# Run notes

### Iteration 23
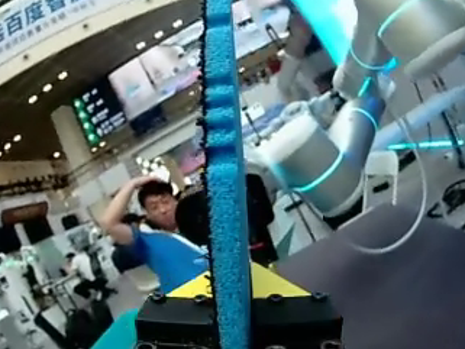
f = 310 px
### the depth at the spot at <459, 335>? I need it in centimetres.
about 32.4 centimetres


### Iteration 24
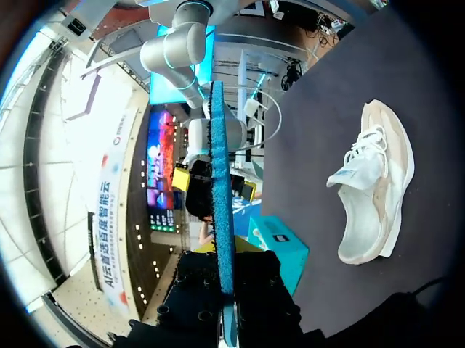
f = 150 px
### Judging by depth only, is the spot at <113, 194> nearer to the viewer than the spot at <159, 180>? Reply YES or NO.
YES

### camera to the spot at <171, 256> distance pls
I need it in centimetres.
about 671.1 centimetres

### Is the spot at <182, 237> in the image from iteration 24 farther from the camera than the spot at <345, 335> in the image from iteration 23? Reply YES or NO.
YES


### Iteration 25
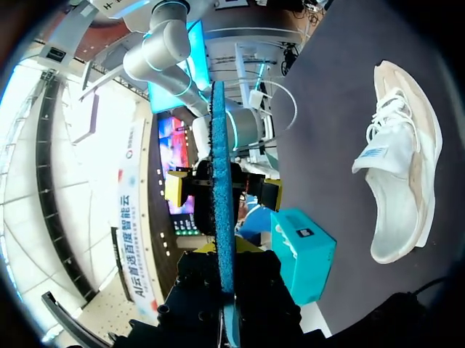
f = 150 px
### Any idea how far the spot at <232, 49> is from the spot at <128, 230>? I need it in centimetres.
about 689.4 centimetres

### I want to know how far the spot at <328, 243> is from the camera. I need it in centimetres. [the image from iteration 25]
about 36.5 centimetres

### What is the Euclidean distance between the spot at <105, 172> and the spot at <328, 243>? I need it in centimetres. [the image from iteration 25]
about 645.8 centimetres

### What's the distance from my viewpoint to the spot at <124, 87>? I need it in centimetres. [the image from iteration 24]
about 396.1 centimetres

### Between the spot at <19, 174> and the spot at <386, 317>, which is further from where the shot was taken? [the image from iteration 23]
the spot at <19, 174>

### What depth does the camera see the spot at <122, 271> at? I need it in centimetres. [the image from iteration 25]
about 444.3 centimetres

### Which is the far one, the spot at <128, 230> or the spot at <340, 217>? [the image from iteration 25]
the spot at <128, 230>

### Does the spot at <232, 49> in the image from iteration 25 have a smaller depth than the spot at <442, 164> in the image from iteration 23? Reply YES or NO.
YES

